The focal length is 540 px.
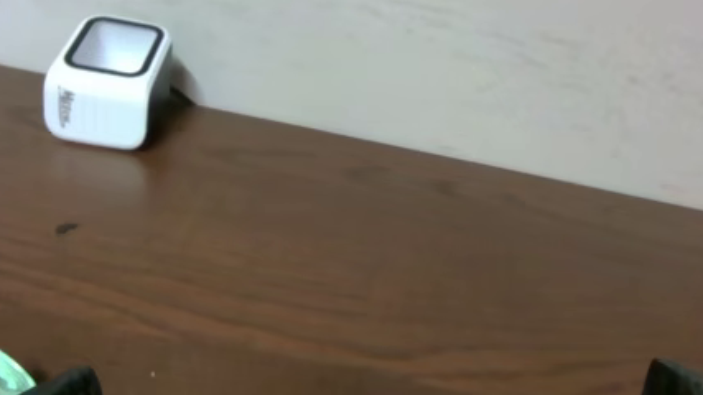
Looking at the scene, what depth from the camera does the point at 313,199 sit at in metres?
0.480

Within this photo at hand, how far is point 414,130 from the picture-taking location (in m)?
0.614

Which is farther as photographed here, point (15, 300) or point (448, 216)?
point (448, 216)

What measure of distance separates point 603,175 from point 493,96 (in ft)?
0.555

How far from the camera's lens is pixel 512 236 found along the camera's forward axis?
19.41 inches

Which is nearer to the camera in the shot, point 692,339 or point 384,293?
point 384,293

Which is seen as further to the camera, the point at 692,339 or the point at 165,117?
the point at 165,117

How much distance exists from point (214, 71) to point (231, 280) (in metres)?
0.310

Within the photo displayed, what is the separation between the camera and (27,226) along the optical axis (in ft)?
1.232

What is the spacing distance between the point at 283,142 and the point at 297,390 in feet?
1.069

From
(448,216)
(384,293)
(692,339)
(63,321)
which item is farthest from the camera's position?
(448,216)

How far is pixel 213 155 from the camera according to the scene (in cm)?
51.9

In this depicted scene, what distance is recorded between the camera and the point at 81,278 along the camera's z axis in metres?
0.340

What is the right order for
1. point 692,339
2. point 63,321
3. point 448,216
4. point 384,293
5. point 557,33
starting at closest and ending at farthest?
point 63,321 < point 384,293 < point 692,339 < point 448,216 < point 557,33

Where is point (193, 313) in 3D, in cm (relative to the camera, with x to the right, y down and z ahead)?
(-9.8, 7.3, 33.2)

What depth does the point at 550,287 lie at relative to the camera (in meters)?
0.434

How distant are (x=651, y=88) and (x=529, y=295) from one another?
312 mm

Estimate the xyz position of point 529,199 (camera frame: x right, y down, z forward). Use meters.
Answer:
(0.191, 0.003, 0.568)

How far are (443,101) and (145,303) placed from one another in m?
0.390

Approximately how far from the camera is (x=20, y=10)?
58.1 cm

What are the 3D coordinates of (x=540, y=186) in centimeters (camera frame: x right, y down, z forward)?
(21.6, -1.2, 60.4)

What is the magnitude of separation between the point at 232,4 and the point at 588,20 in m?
0.367

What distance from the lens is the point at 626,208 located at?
0.601 m
